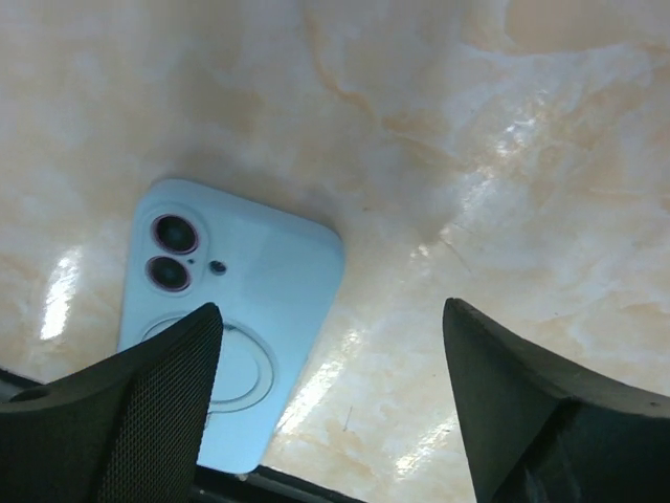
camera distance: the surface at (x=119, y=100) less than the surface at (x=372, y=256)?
yes
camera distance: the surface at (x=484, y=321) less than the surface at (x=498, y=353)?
no
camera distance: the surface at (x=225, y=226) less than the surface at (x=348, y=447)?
yes
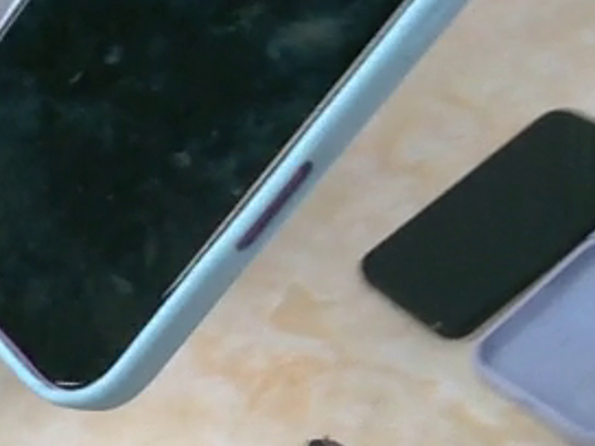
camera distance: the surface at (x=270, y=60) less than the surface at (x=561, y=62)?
yes
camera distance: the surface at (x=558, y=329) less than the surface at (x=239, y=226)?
no
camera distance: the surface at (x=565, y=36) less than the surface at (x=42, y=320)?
no
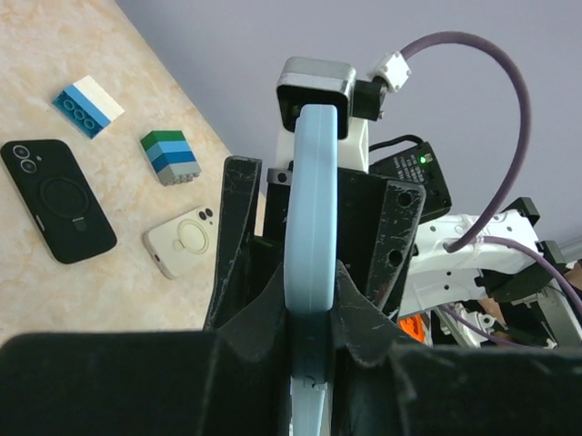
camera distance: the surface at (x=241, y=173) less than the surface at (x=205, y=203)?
yes
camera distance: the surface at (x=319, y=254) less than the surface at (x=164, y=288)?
yes
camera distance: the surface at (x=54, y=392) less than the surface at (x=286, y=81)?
yes
